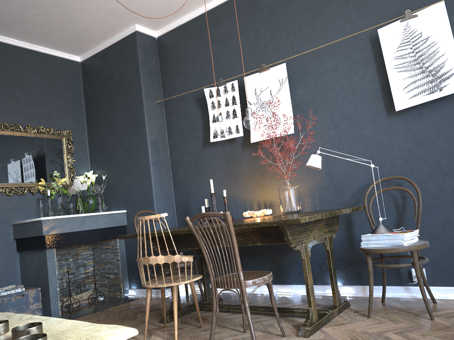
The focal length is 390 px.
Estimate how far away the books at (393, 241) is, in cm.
271.3
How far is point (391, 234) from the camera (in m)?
2.704
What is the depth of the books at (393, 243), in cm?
270.8
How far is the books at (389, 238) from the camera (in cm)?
270.9
